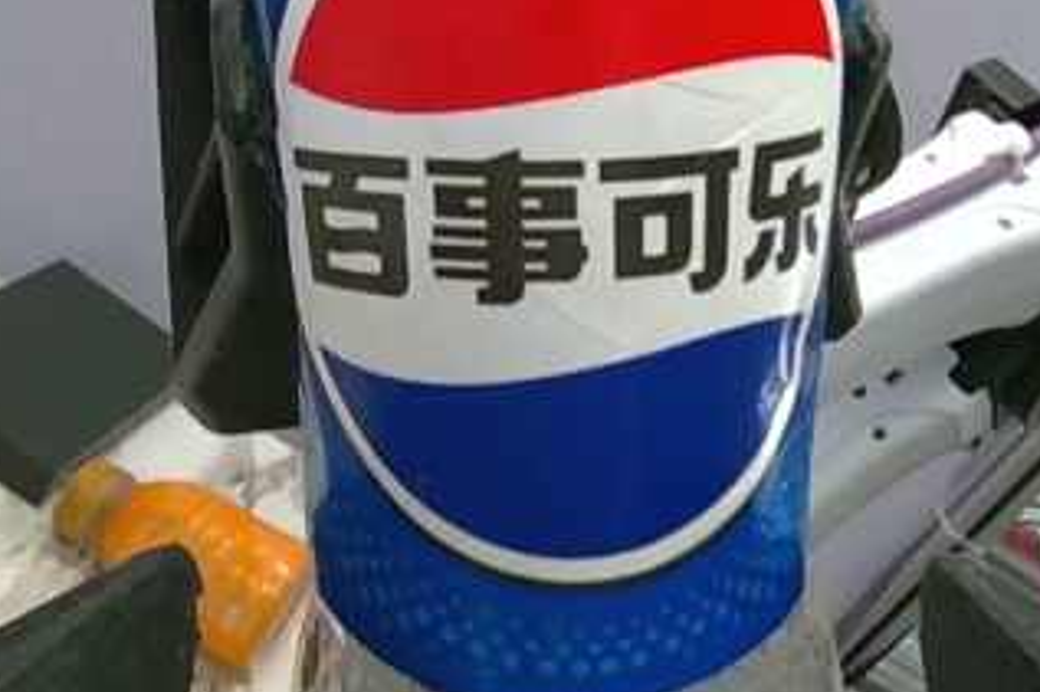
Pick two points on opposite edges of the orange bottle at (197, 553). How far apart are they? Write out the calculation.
Physical size: about 12.2 cm
Edge pixels: (83, 463), (284, 622)
Apparent size = sqrt((284 - 83)^2 + (622 - 463)^2) = 256 px
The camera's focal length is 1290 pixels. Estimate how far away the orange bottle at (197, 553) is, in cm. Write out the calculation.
Depth = focal length * physical size / apparent size = 1290 * 12.2 / 256 = 61.5 cm
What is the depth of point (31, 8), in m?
0.69
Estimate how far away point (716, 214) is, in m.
0.10
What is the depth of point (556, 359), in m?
0.10
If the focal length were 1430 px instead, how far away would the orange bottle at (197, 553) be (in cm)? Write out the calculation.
Depth = focal length * physical size / apparent size = 1430 * 12.2 / 256 = 68.1 cm
